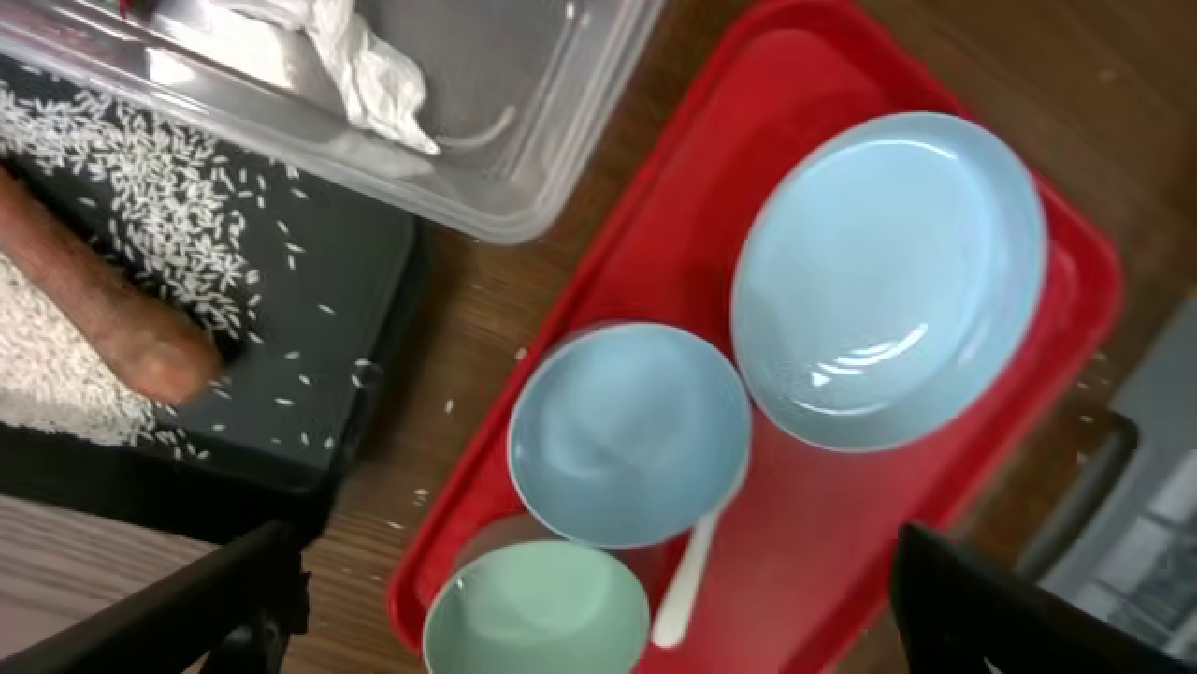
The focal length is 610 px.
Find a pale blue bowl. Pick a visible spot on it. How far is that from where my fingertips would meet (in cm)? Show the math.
Where the fingertips would meet: at (594, 554), depth ≈ 9.5 cm
Pale blue bowl: at (629, 437), depth ≈ 33.7 cm
Ahead = object depth - fingertip depth = 33.7 - 9.5 = 24.2 cm
Right of the fingertips ≈ 1.7 cm
Down from the fingertips ≈ 2.1 cm
Straight-line distance = √(ahead² + right² + down²) = √(24.2² + 1.7² + 2.1²) = 24.4 cm
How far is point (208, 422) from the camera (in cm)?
29.5
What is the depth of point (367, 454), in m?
0.319
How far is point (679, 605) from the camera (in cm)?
37.6
